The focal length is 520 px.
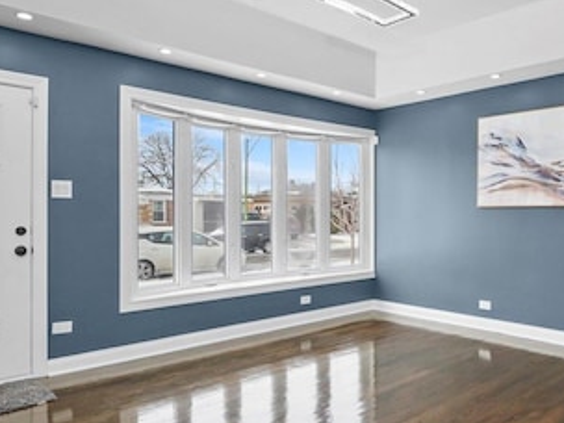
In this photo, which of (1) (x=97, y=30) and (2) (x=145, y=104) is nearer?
(1) (x=97, y=30)

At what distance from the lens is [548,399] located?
3.30 meters

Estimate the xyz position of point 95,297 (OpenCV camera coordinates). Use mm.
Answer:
(-1484, 718, 4671)

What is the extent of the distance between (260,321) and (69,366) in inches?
70.7

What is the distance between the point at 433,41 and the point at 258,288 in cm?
316

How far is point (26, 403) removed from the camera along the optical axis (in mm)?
3843

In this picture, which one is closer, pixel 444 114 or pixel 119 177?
pixel 119 177

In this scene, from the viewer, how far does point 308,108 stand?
6.01 m

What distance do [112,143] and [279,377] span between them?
7.93 feet

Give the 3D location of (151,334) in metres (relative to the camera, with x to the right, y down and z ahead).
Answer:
(-1.11, 1.10, 4.92)

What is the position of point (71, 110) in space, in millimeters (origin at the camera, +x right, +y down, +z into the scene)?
(-1631, -813, 4581)

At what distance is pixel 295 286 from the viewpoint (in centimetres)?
588

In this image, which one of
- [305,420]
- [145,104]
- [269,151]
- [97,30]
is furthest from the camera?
[269,151]

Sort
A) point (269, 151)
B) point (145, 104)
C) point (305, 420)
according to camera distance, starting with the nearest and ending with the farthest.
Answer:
point (305, 420) → point (145, 104) → point (269, 151)

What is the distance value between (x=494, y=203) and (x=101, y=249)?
3.77m

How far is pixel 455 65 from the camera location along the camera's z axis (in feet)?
16.4

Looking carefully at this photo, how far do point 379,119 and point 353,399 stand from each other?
13.2 ft

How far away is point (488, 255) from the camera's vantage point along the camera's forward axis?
17.3 ft

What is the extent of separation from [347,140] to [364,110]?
1.45 ft

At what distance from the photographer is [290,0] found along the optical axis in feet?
14.7

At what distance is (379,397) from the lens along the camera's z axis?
3.57m

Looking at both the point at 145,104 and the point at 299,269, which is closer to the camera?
the point at 145,104

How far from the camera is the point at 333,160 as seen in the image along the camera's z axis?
21.5 feet
